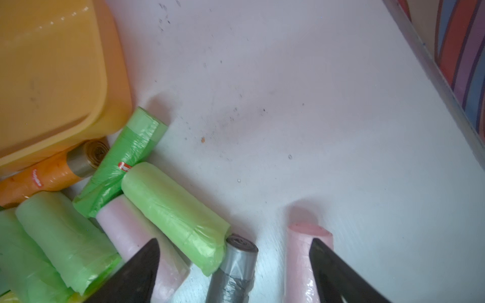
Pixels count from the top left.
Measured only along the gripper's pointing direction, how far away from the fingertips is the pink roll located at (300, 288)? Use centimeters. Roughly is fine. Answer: About 4 cm.
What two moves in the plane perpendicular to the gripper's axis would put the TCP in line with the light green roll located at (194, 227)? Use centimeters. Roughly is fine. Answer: Left by 5 cm / down by 8 cm.
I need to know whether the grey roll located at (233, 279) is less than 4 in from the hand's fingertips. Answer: No.
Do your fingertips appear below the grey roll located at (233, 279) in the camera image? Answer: No.
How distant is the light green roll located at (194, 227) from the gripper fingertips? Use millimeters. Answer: About 119 mm.
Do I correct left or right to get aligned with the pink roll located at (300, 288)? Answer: Right.
